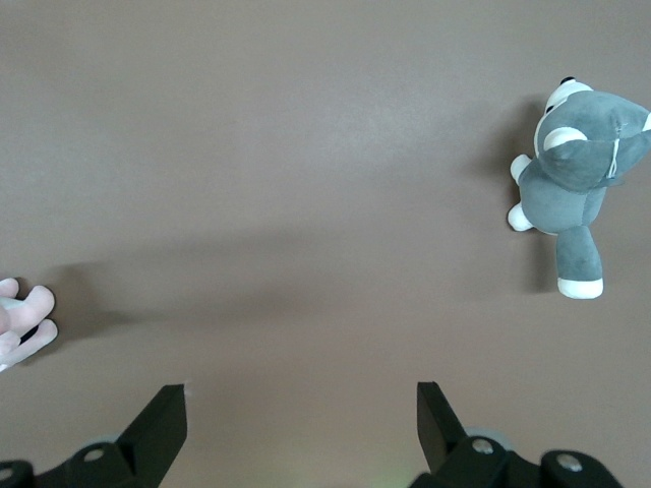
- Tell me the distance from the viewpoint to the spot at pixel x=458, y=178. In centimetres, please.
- About 58.0 centimetres
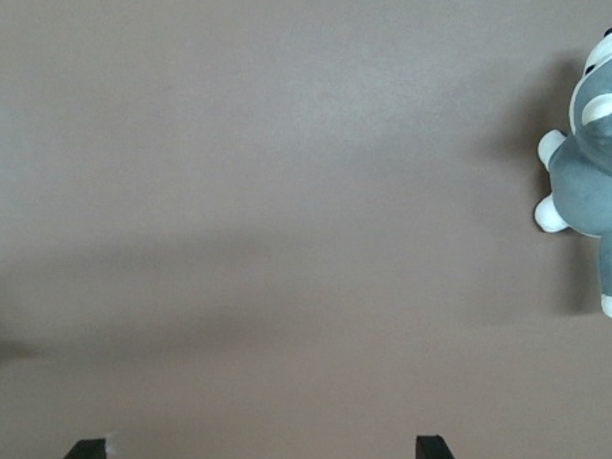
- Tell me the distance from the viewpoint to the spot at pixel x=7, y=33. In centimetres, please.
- About 55.7 centimetres
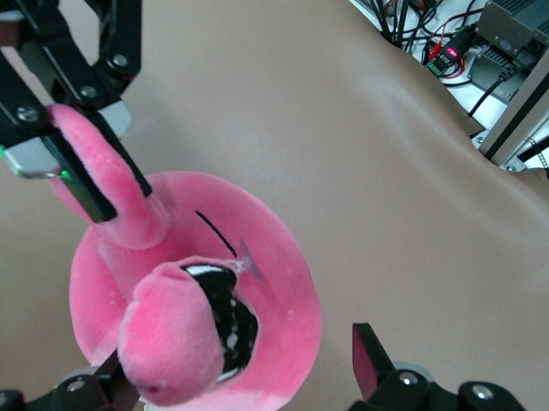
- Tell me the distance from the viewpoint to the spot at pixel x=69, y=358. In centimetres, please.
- About 52.6 centimetres
